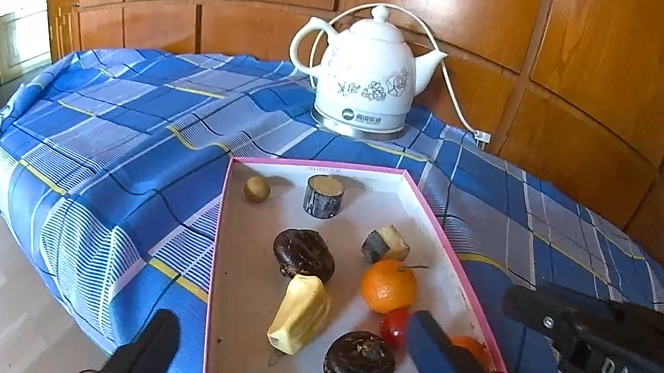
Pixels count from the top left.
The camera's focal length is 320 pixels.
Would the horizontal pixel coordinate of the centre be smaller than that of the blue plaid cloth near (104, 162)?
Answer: no
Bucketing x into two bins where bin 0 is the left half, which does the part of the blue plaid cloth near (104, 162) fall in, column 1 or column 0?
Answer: column 0
